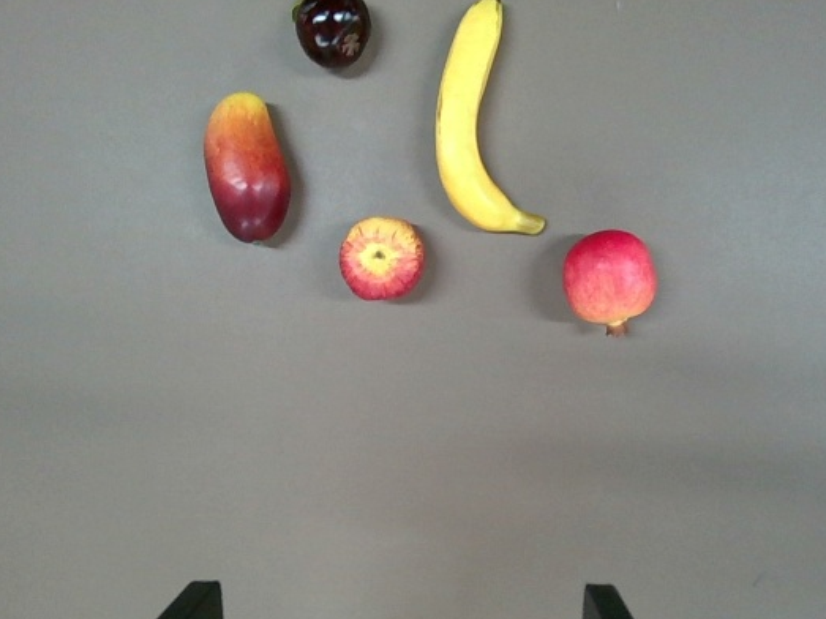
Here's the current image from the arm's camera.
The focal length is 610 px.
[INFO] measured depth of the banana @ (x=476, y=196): 50.9 centimetres.
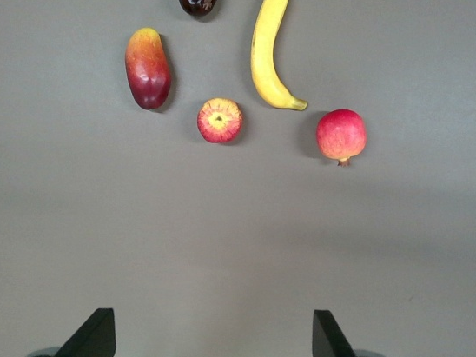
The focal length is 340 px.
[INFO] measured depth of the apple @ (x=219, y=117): 50.8 centimetres.
